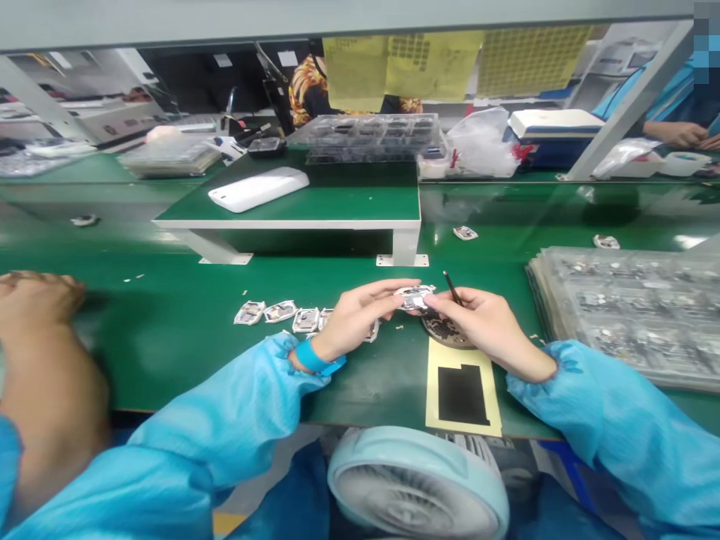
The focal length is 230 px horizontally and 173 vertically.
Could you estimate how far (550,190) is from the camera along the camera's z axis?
0.656 meters

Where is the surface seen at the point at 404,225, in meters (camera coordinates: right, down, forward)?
(0.066, -0.087, 0.335)

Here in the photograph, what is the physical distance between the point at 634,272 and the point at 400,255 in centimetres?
35.7

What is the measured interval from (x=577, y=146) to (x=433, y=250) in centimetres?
58.7

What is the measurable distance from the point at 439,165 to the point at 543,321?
0.611m

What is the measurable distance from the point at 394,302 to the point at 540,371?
0.168m

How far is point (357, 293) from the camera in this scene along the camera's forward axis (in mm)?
276

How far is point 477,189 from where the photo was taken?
2.246ft

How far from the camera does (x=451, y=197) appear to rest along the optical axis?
2.403 feet

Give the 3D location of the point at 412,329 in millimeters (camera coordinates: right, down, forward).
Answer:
(80, 120, 348)

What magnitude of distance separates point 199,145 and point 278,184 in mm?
734

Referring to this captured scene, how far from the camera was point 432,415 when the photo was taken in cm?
26.6

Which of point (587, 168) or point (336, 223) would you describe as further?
point (587, 168)

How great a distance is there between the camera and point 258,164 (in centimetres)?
54.8

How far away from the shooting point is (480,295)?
10.48 inches

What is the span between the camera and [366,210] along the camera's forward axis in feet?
1.166

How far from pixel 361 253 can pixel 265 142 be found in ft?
1.352

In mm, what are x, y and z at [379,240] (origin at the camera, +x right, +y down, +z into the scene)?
(41, -81, 474)

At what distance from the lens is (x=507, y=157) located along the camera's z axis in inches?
23.82

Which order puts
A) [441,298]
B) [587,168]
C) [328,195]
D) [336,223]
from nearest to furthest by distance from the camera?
1. [441,298]
2. [336,223]
3. [328,195]
4. [587,168]

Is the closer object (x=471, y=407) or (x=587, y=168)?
(x=471, y=407)

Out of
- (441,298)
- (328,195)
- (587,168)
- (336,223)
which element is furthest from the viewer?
(587,168)
